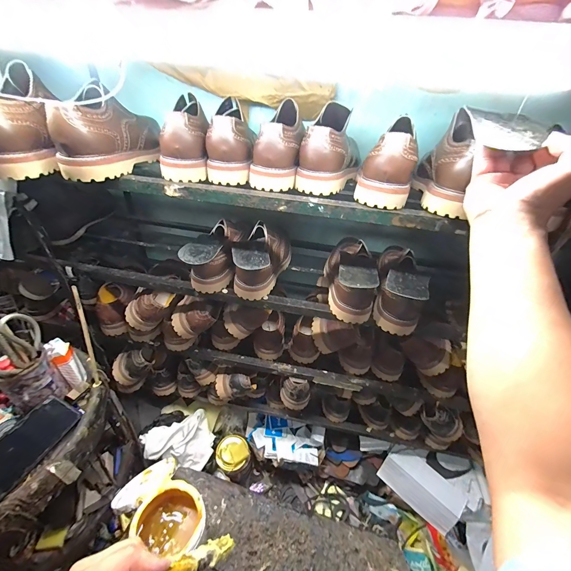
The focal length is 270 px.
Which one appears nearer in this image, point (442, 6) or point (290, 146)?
point (442, 6)

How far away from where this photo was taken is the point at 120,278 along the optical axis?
65.1 cm

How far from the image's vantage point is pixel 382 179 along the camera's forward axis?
0.423m

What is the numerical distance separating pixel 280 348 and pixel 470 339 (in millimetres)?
549

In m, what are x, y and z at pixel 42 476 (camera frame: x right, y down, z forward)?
(-0.436, 0.342, 0.483)

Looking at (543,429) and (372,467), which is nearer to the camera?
(543,429)

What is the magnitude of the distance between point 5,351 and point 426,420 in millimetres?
929

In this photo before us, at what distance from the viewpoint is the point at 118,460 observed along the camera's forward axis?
0.705 m

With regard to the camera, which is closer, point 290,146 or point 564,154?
point 564,154

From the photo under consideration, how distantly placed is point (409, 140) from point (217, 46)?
0.398m

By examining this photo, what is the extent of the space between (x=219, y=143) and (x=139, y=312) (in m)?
0.442

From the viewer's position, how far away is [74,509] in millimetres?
612

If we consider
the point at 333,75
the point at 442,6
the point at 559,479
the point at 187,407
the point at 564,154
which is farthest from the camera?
the point at 187,407

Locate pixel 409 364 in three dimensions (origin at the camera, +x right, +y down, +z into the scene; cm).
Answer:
(33.2, 21.2, 72.5)

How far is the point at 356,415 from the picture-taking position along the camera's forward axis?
0.859m

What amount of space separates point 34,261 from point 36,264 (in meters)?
0.011

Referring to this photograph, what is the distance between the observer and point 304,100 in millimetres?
612

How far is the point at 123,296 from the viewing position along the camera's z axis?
787 mm

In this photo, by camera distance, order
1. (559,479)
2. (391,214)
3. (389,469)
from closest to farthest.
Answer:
(559,479) → (391,214) → (389,469)

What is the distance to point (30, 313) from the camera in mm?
787

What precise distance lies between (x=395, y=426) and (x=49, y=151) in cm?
103.5

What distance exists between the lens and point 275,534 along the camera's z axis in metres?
0.466

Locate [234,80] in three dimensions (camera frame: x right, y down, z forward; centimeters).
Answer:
(-10.8, -43.3, 57.1)
